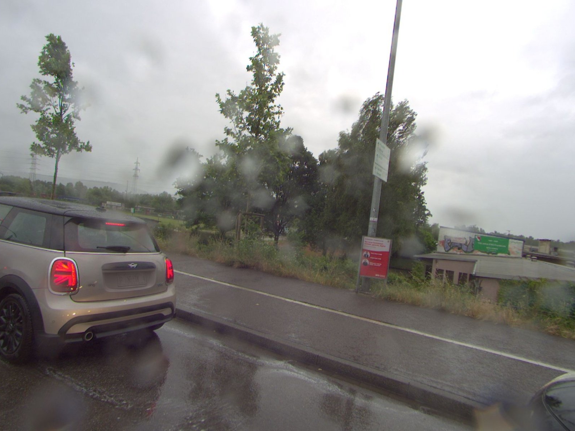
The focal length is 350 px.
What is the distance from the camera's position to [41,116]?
16316 mm

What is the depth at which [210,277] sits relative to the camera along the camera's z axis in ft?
25.2

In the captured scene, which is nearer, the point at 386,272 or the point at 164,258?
the point at 164,258

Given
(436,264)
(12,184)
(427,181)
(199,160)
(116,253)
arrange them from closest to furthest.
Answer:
1. (116,253)
2. (12,184)
3. (436,264)
4. (199,160)
5. (427,181)

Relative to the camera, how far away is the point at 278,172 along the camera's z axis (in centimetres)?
1092

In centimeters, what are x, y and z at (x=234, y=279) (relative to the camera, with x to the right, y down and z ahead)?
(-121, 140, 796)

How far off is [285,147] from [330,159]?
2343 centimetres

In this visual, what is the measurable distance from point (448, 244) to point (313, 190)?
24802 millimetres

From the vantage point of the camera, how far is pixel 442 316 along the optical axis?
6.86 metres

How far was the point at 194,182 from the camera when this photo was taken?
43.1 metres

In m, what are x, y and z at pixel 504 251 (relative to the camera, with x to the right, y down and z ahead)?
(29.10, 4.64, 49.36)

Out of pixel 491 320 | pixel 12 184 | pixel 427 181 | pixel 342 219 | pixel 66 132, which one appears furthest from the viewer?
pixel 427 181

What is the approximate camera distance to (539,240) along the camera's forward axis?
57.7 meters

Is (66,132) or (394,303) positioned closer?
(394,303)

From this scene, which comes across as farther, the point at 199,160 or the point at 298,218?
the point at 199,160

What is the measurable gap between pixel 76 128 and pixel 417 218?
45636 millimetres

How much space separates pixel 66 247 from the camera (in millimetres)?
3170

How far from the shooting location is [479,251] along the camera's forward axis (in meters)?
50.7

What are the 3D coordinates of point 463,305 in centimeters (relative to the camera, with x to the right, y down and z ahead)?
(357, 176, 739)

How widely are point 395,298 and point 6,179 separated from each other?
22073 mm

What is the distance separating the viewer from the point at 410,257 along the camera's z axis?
55430 mm

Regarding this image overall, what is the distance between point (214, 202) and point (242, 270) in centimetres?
3266

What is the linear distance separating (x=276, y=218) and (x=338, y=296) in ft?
117
